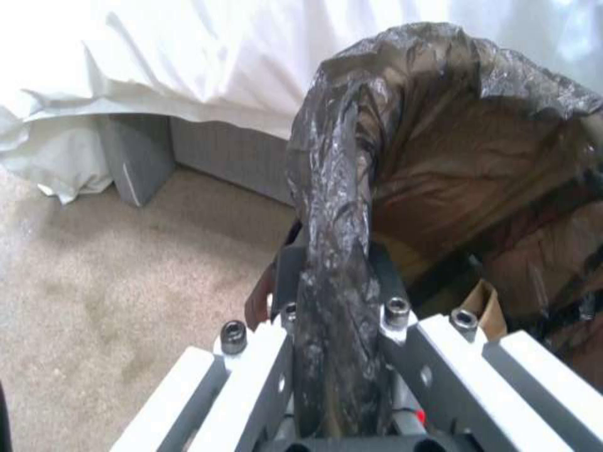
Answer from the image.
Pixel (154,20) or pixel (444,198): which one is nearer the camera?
Pixel (444,198)
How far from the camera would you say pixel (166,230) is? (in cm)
67.4 centimetres
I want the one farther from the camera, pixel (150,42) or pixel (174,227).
Pixel (174,227)
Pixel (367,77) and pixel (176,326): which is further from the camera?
Pixel (176,326)
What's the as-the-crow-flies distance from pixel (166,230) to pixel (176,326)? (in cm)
19.8 centimetres
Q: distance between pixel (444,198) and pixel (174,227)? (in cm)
61.9 centimetres
